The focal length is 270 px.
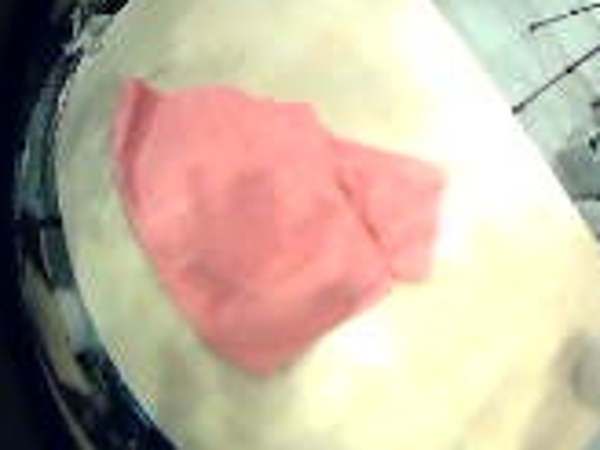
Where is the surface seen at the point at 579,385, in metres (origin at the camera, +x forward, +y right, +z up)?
(0.253, 0.380, -0.298)

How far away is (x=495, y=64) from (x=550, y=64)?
1.287 feet

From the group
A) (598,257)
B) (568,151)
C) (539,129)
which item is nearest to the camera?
(598,257)

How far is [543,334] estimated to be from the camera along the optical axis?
0.287 meters

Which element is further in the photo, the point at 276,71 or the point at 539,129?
the point at 539,129

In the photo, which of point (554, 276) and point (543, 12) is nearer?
point (554, 276)

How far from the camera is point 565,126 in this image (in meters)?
0.870

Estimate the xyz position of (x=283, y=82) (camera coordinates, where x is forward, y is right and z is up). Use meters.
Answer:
(0.379, -0.039, 0.180)

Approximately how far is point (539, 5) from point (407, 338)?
1.966 meters

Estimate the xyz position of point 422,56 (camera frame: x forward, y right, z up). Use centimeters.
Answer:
(34.2, 14.5, 24.6)

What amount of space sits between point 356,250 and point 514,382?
30.8 cm

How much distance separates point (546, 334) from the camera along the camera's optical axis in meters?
0.285

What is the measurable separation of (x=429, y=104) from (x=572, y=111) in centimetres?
134.1

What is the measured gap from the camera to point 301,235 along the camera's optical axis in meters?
0.287

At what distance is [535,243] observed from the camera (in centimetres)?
29.5

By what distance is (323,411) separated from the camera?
355 mm

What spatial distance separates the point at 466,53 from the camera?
12.93 inches

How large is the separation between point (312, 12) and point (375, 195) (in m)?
0.293

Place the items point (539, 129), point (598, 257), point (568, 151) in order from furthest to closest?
point (539, 129) > point (568, 151) > point (598, 257)

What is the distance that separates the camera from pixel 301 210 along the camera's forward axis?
28.9 cm

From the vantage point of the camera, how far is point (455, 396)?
1.041 feet

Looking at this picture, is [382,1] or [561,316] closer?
[561,316]
